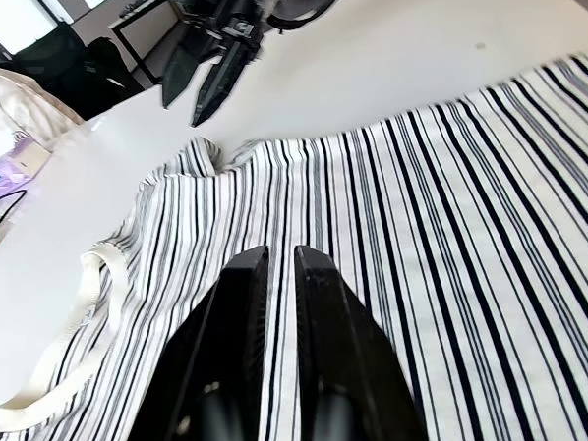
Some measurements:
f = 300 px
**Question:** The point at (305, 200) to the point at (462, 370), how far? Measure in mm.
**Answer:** 161mm

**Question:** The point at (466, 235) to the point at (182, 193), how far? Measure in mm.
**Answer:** 265mm

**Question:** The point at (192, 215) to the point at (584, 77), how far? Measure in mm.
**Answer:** 339mm

